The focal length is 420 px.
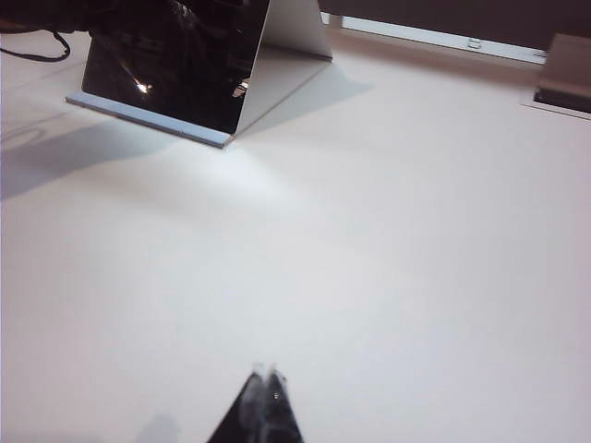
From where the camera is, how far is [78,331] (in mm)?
229

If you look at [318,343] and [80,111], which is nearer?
[318,343]

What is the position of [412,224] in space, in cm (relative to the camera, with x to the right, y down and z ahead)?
(8.2, 0.3, 30.8)

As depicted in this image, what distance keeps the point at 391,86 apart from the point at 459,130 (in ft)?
0.39

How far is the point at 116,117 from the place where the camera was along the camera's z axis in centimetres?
42.0

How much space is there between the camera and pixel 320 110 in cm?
45.0

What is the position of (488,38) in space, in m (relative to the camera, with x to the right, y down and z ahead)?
(0.261, -0.252, 0.585)

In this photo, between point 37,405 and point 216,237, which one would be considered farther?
point 216,237

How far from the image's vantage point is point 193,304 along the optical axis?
0.24 metres

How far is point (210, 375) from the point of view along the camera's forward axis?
211 millimetres

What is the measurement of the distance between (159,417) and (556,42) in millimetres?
593

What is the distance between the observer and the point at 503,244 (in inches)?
11.61

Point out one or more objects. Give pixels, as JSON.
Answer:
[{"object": "mirror", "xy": [185, 65]}]

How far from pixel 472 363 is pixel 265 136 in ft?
0.88

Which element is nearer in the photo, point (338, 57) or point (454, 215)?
point (454, 215)

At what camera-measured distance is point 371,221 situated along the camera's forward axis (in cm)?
31.0

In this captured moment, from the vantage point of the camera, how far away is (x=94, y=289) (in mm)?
252

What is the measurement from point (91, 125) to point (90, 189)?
0.362ft
